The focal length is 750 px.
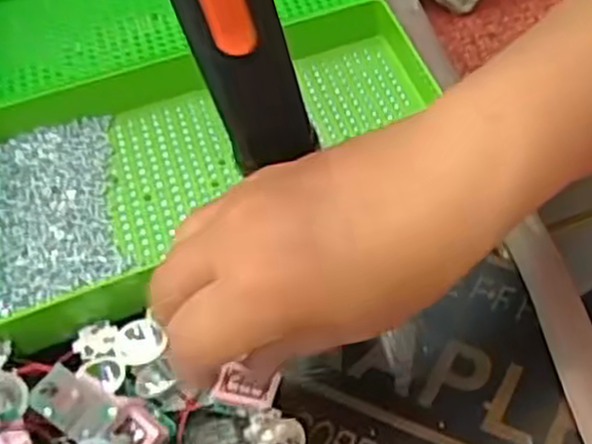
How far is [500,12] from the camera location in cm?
90.3

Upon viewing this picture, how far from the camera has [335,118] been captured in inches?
18.24

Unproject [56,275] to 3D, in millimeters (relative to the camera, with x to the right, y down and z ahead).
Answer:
(-111, 25, 421)

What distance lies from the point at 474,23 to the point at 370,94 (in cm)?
49.2

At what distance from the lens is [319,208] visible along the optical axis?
26.9 cm

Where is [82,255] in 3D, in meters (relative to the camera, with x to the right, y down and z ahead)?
(-0.101, 0.015, 0.430)

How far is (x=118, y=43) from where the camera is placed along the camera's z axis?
1.777 feet

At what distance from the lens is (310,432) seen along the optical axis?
1.194ft

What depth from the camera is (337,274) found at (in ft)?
0.863

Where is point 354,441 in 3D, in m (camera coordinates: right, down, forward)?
(0.029, 0.100, 0.356)

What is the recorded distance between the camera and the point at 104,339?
39.9cm

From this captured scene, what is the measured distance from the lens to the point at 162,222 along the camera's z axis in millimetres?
444

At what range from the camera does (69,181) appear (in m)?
0.466

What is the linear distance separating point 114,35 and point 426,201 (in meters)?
0.348

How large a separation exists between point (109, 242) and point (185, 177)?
54mm
